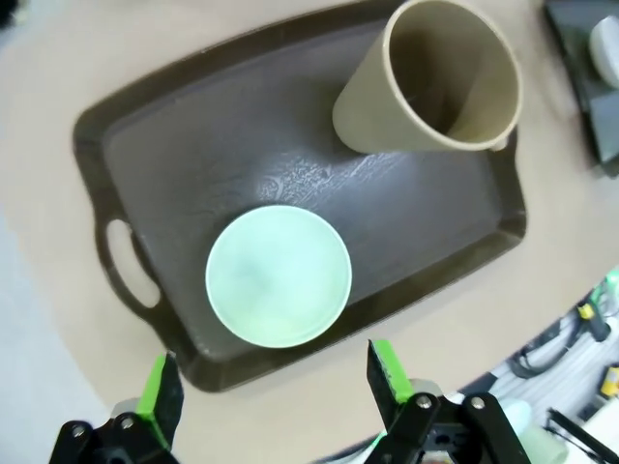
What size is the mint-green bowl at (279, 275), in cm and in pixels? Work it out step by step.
Real size ≈ 11.5 cm
Opposite edges: (205, 276), (351, 276)
Size in the image = 351 − 205 = 146 px
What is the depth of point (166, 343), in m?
0.297
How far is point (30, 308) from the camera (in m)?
0.324
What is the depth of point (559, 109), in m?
0.347
